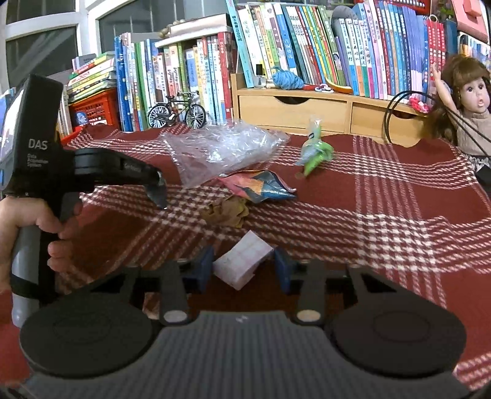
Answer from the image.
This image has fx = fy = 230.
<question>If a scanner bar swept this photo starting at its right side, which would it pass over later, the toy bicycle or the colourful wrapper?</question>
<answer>The toy bicycle</answer>
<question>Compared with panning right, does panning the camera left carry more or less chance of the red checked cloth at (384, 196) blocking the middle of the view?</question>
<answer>Less</answer>
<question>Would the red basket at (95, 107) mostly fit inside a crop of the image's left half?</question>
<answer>Yes</answer>
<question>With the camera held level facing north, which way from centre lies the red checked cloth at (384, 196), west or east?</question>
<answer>East</answer>
